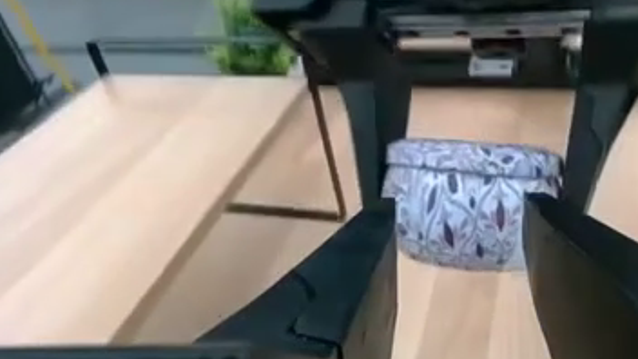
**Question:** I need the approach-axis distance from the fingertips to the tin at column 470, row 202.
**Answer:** 6.3 centimetres ahead.

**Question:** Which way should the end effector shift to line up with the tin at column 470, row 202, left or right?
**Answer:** Confirmed: right.

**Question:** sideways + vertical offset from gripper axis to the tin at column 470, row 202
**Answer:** You'd move 1.1 centimetres to the right and 3.1 centimetres down.

